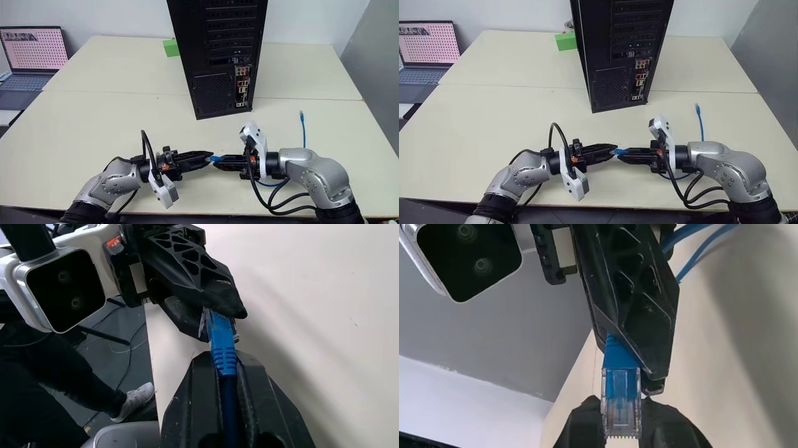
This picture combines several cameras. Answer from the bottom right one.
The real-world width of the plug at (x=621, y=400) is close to 1.0 cm.
